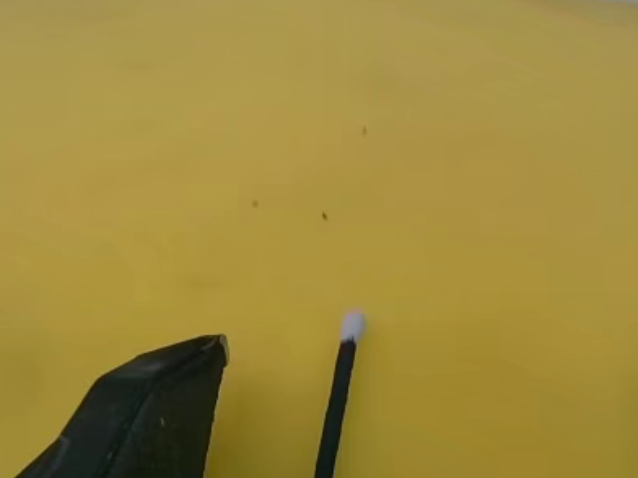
> Which is the more faraway one, the spot at pixel 205,439 or the spot at pixel 101,452?
The spot at pixel 205,439
> Range to the spot at pixel 189,434 in cm? Round it.
Around 9 cm
> Which of the spot at pixel 174,376 and the match @ 326,459 is at the greater distance from the camera?
The match @ 326,459
> If I'm looking through this camera, how far away is the spot at pixel 106,447 in cm? Round it.
Around 7 cm
